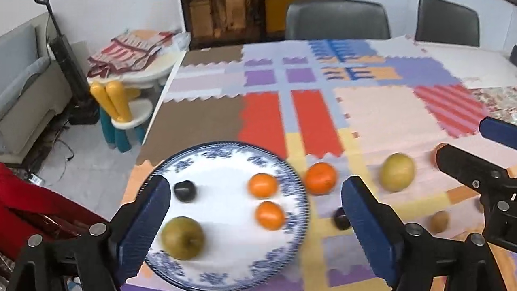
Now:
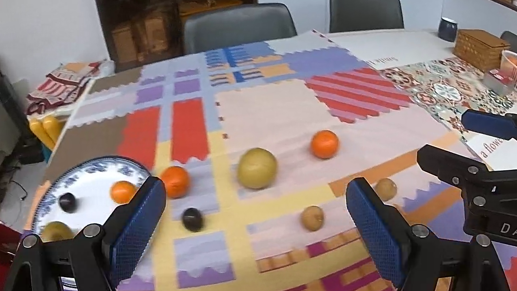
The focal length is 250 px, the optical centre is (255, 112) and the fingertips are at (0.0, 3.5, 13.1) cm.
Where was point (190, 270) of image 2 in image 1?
[340, 268]
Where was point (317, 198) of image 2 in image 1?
[441, 204]
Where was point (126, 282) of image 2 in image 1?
[269, 284]
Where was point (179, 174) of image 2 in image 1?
[329, 172]
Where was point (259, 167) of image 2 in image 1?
[403, 172]
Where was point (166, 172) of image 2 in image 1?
[314, 167]
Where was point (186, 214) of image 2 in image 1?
[339, 213]
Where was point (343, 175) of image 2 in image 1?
[456, 185]
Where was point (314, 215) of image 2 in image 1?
[442, 219]
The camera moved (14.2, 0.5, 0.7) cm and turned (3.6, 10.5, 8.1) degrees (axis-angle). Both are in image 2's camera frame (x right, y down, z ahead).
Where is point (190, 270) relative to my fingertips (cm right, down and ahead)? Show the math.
Same point in image 1: (340, 268)
Lens distortion: too large to triangulate
Estimated depth ≈ 21.3 cm
Right of the camera ≈ -6.8 cm
Down from the camera ≈ 16.3 cm
Offset = (right, down, depth) - fingertips = (-6.8, 16.3, 21.3) - (0.0, 3.5, 13.1) = (-6.8, 12.8, 8.2) cm
Would closing now pinch that exact spot? no
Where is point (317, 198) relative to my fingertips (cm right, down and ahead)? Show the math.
Same point in image 1: (441, 204)
Lens distortion: too large to triangulate
Estimated depth ≈ 28.2 cm
Right of the camera ≈ 7.4 cm
Down from the camera ≈ 10.4 cm
Offset = (right, down, depth) - fingertips = (7.4, 10.4, 28.2) - (0.0, 3.5, 13.1) = (7.4, 6.9, 15.1) cm
Would closing now pinch that exact spot? no
